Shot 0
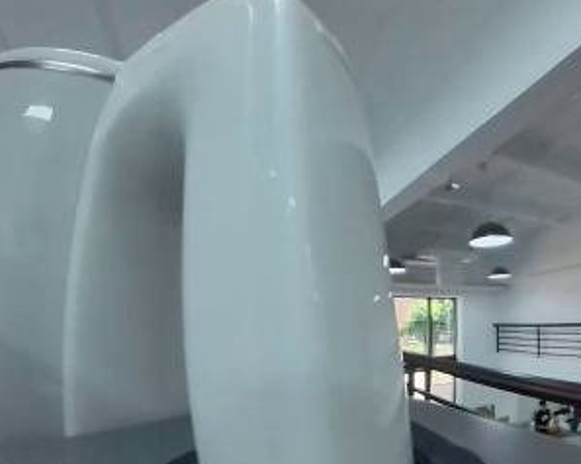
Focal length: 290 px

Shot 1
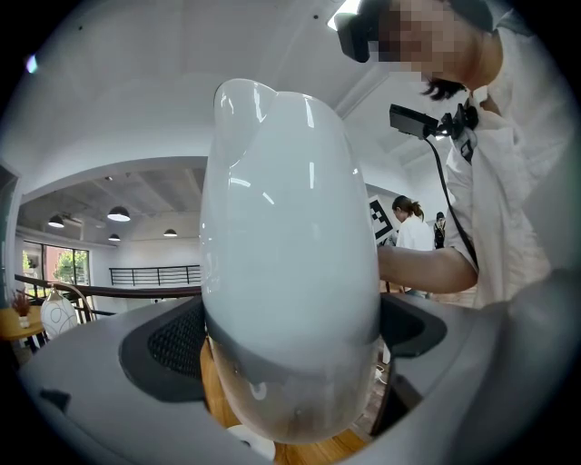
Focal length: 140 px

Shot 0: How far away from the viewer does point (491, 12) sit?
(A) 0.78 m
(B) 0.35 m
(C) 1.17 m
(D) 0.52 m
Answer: (C) 1.17 m
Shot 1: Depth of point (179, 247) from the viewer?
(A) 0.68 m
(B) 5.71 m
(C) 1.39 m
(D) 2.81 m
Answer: (B) 5.71 m
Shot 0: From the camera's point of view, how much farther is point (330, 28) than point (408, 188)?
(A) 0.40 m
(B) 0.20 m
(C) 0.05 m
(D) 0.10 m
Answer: (A) 0.40 m
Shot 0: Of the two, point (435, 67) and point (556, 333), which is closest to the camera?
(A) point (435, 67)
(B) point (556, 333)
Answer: (A) point (435, 67)
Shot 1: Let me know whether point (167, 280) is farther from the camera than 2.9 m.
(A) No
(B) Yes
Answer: (B) Yes
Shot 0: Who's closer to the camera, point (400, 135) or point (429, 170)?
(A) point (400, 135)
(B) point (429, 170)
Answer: (B) point (429, 170)
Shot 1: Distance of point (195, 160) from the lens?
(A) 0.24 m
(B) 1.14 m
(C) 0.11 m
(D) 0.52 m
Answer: (B) 1.14 m
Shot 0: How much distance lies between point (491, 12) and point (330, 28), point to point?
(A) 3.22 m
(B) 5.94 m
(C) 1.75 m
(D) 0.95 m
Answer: (C) 1.75 m
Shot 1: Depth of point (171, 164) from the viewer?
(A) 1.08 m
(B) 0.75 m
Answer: (A) 1.08 m
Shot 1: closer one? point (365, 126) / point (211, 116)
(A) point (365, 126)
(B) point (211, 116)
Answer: (B) point (211, 116)
